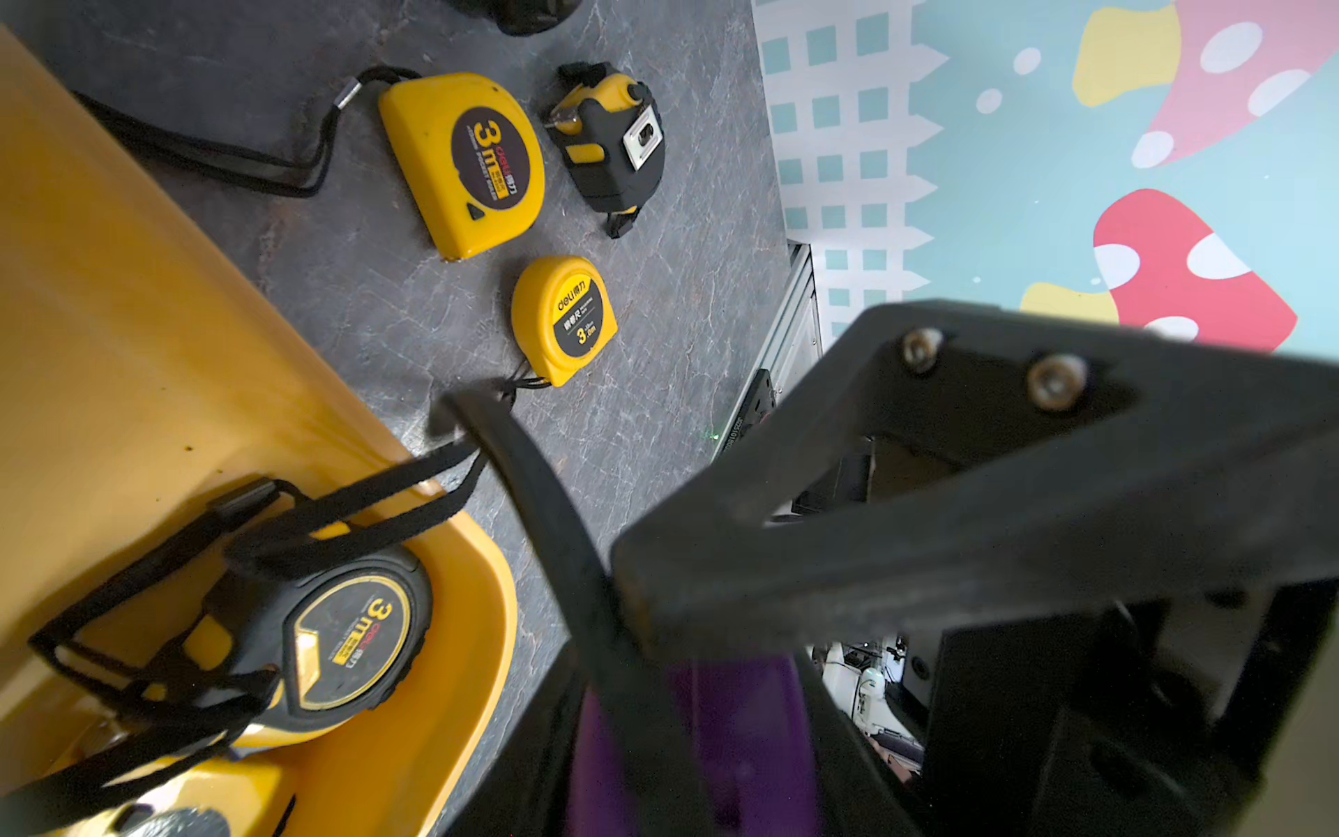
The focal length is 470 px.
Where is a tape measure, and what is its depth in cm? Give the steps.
Pixel: (565, 323)
Edge pixels: (525, 270), (595, 356)
Size in the image = sqrt((595 - 525)^2 + (356 - 270)^2) = 111 px
Physical size: about 5.4 cm
Depth = focal length * physical size / size in the image = 470 * 5.4 / 111 = 22.9 cm
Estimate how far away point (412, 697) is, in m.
0.179
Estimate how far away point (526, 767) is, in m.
0.065
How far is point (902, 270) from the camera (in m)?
0.570
